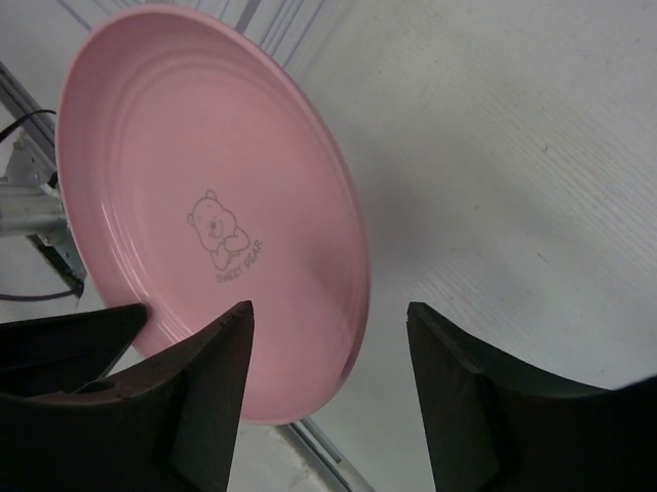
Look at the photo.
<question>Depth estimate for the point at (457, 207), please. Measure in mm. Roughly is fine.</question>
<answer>about 329 mm</answer>
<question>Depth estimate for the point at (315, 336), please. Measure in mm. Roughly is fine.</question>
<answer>about 187 mm</answer>
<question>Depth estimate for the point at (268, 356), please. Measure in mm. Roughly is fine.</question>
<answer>about 207 mm</answer>
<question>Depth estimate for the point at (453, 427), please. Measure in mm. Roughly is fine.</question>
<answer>about 95 mm</answer>
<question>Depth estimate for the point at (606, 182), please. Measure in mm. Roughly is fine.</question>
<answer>about 284 mm</answer>
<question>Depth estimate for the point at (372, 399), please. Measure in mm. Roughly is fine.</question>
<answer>about 384 mm</answer>
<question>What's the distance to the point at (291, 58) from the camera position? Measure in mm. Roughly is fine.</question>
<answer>about 369 mm</answer>
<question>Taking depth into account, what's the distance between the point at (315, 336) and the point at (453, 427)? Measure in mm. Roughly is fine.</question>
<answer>about 99 mm</answer>
